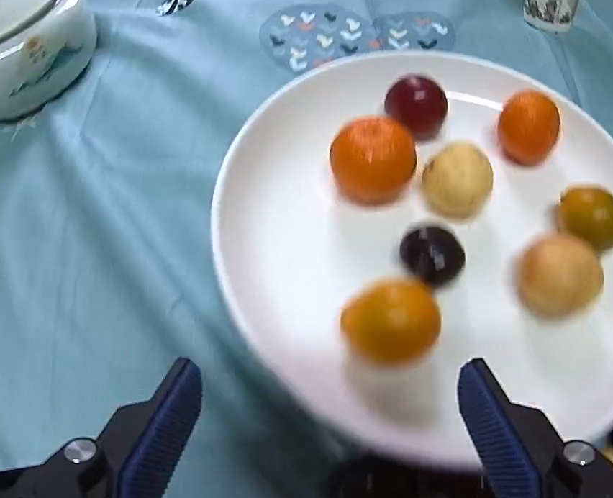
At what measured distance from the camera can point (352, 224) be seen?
0.235 metres

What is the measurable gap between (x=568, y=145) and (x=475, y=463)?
21.5cm

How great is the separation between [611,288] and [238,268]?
20.4 cm

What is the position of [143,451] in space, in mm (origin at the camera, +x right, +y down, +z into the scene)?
(-33, 40, 77)

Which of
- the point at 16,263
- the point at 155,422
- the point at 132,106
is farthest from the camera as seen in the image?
the point at 132,106

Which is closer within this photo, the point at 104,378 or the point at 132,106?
the point at 104,378

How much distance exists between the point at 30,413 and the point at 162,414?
0.509 ft

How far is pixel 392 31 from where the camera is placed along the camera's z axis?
339 millimetres

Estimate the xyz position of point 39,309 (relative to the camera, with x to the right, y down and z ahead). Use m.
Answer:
(-0.152, 0.034, 0.216)

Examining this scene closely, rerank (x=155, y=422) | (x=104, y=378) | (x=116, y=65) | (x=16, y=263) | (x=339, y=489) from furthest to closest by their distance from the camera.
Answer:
(x=116, y=65) → (x=16, y=263) → (x=104, y=378) → (x=339, y=489) → (x=155, y=422)

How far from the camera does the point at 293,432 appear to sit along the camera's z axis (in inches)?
7.30

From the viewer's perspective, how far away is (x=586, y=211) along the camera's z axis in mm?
201

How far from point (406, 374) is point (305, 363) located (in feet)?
0.156

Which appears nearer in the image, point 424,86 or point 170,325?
point 170,325

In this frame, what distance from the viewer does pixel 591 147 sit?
0.790 feet

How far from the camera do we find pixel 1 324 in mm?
210

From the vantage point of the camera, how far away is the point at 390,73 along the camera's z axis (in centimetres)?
27.1

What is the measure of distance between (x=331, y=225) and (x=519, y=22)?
0.305 metres

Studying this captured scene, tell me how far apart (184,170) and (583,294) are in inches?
9.15

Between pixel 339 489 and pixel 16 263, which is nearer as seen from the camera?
pixel 339 489

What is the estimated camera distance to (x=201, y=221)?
0.802ft

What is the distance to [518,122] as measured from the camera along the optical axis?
232 mm

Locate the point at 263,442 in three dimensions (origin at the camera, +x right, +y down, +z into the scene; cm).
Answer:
(-2.0, 8.6, 18.4)
